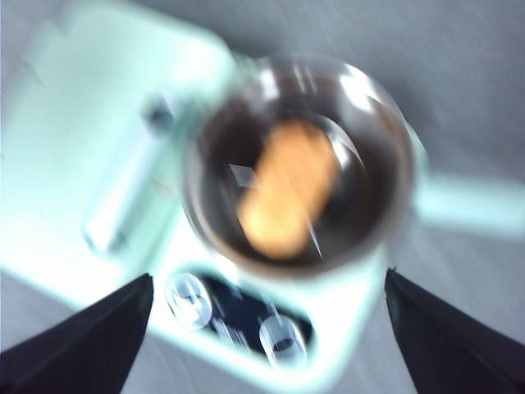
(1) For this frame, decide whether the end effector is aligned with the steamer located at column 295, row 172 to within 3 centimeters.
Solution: Yes.
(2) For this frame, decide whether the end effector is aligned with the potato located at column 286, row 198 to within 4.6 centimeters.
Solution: Yes.
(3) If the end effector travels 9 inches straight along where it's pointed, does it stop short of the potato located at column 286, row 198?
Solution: No.
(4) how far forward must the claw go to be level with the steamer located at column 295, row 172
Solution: 130 millimeters.
